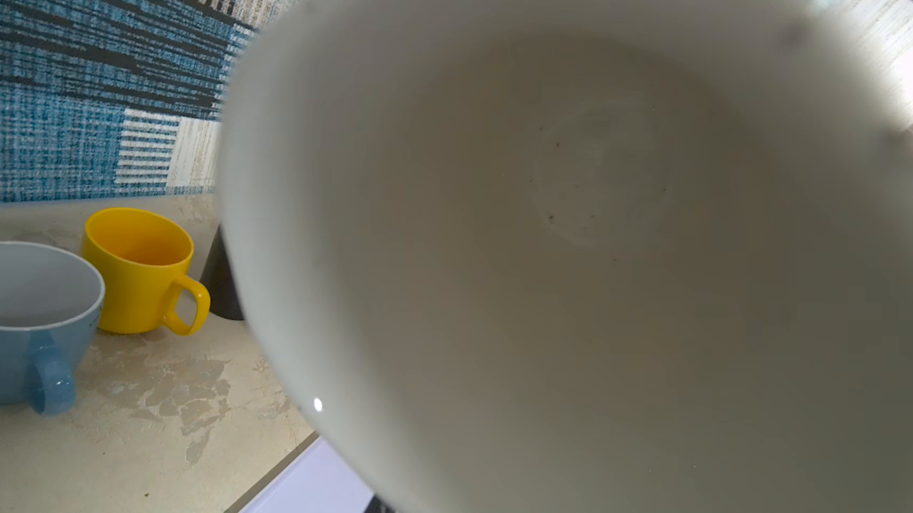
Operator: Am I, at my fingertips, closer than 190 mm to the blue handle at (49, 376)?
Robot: No.
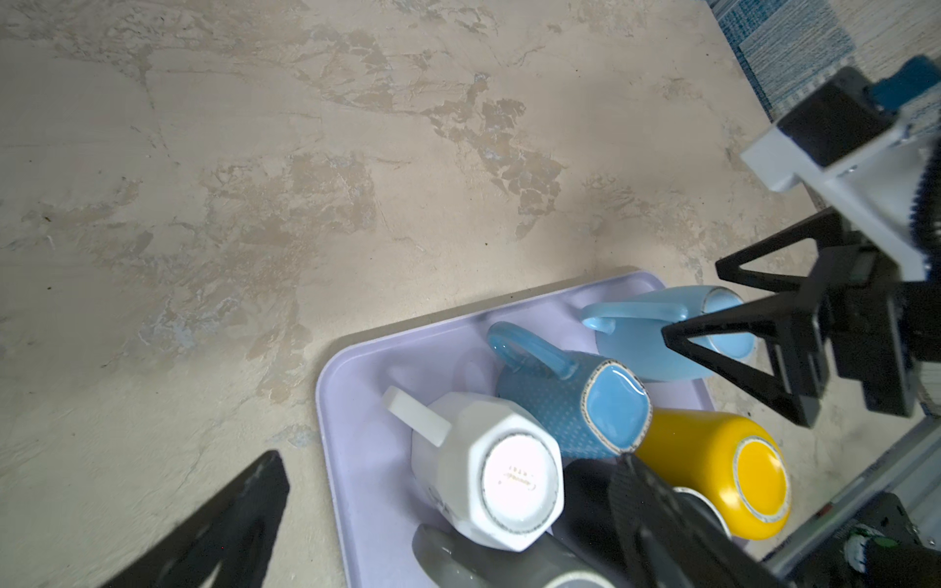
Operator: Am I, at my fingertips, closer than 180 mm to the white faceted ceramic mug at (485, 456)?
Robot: Yes.
